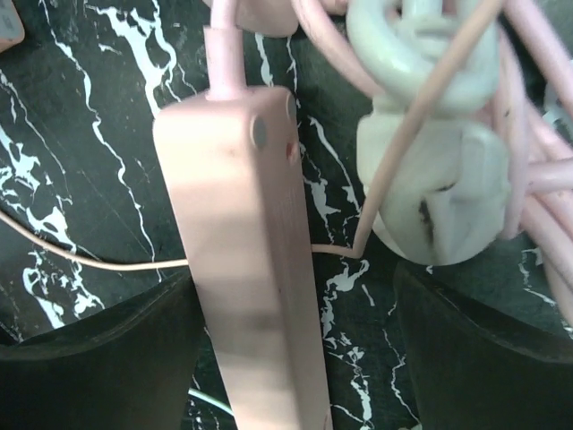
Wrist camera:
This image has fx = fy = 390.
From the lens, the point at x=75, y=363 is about 6 cm away.
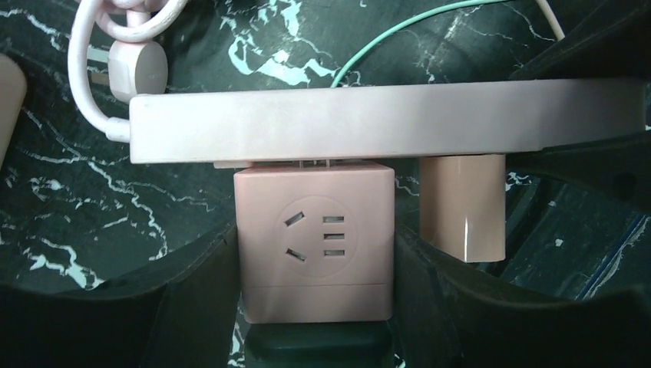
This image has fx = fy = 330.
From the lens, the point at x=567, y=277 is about 24 cm away.
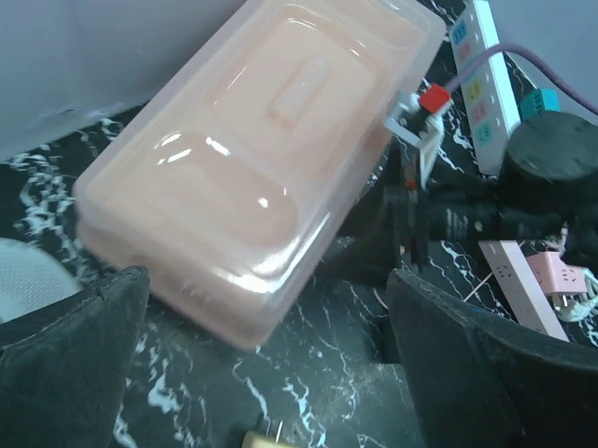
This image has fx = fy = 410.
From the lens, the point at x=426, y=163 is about 35 cm away.
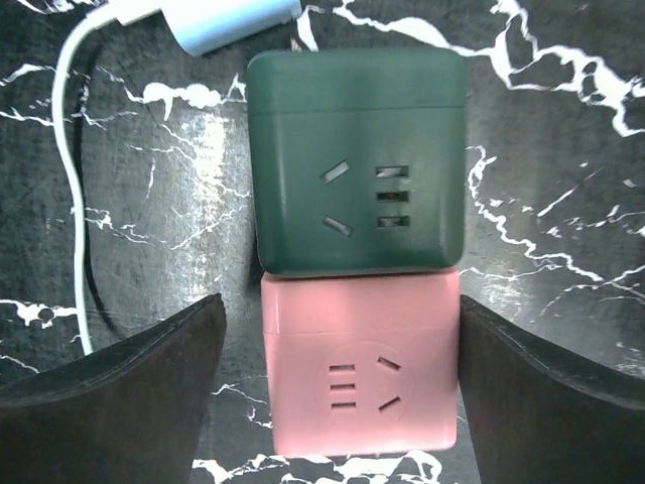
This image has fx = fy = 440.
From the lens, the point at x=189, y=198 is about 18 cm away.
